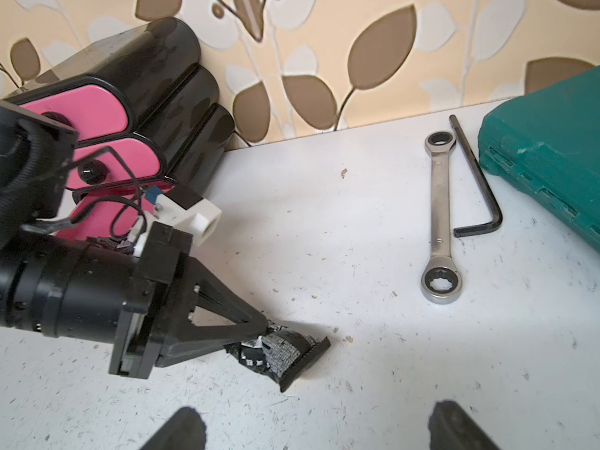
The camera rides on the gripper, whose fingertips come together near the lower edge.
the wrench at (441, 279) depth along approach from the gripper tips = 0.177m
the wrench at (441, 279) left/right of gripper = Right
